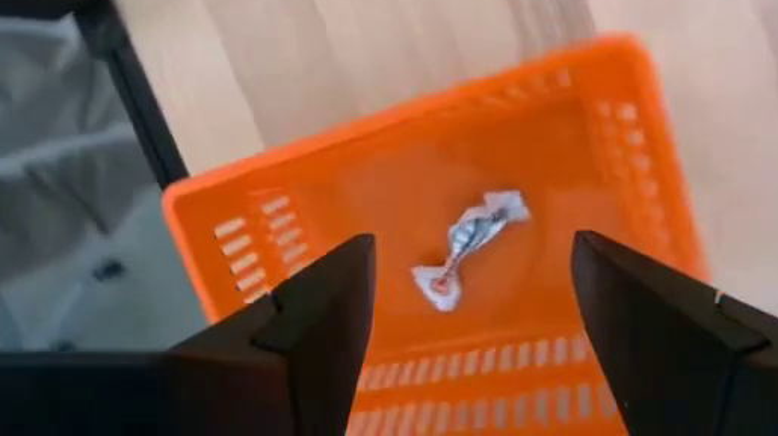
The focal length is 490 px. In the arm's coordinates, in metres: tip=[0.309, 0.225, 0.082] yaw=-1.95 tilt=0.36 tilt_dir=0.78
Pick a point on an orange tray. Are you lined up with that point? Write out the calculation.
Orange tray: pixel (549, 128)
Where the gripper would land: (523, 174)
Gap right in the image: about 0.009 m
Gap up in the image: about 0.018 m
Image right, in the arm's axes = (cos(yaw), sin(yaw)) = (cos(-1.95), sin(-1.95)) = (-0.370, -0.929)
Image up, in the arm's axes = (-sin(yaw), cos(yaw)) = (0.929, -0.370)
Move = gap right * image right + gap up * image up = 0.009 * (-0.370, -0.929) + 0.018 * (0.929, -0.370) = (0.013, -0.015) m
Target = tip + move = (0.309, 0.225) + (0.013, -0.015) = (0.322, 0.210) m
Distance to move = sqrt(0.013^2 + (-0.015)^2) = 0.01985 m
Lined up (within 0.02 m)? 0.01985 < 0.02, so yes
